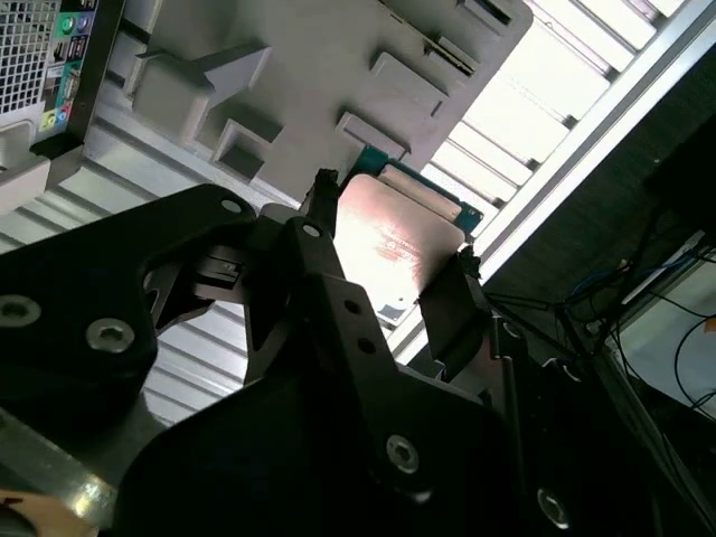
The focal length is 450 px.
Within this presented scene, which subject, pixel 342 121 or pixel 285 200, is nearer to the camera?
pixel 342 121

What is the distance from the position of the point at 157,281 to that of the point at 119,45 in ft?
1.040

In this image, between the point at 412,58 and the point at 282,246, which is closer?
the point at 282,246

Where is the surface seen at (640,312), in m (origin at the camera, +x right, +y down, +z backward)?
(0.809, 0.132, -1.250)

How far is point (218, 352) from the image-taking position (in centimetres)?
47.7

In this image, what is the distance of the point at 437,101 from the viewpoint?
1.025 ft

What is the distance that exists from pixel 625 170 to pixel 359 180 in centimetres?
129.4

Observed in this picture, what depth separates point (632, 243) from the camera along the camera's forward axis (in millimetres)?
1282

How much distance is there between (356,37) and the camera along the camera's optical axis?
0.304 m

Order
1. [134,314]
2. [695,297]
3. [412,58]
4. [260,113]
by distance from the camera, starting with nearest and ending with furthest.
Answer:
[134,314] < [412,58] < [260,113] < [695,297]

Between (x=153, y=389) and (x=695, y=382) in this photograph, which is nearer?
(x=153, y=389)

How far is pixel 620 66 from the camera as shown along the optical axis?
308 mm

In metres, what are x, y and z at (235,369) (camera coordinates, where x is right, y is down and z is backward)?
(-0.133, 0.114, -0.489)

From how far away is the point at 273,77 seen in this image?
32.1 centimetres

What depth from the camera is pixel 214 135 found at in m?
0.348

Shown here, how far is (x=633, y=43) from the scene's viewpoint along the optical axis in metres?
0.300

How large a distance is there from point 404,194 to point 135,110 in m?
0.140

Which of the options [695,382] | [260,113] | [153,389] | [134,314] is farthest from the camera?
[695,382]

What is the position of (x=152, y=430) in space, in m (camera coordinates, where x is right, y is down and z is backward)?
(-0.030, 0.024, -0.065)

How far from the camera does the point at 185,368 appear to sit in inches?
19.33

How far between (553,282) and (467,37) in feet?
3.973

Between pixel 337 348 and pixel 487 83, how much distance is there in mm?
294

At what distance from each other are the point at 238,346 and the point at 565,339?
1125mm
